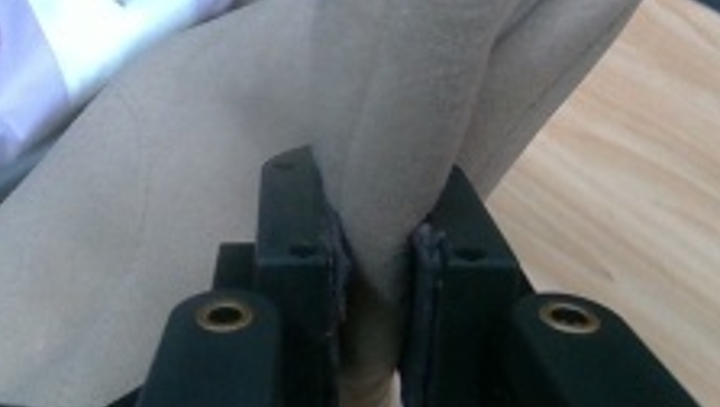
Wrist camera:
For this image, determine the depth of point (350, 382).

94 mm

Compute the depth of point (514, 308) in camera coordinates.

75 mm

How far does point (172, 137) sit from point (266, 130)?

16 mm

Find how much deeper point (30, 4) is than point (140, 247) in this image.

148 mm

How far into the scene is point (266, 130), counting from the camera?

107 mm

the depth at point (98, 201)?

107 mm

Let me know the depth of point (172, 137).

110 mm

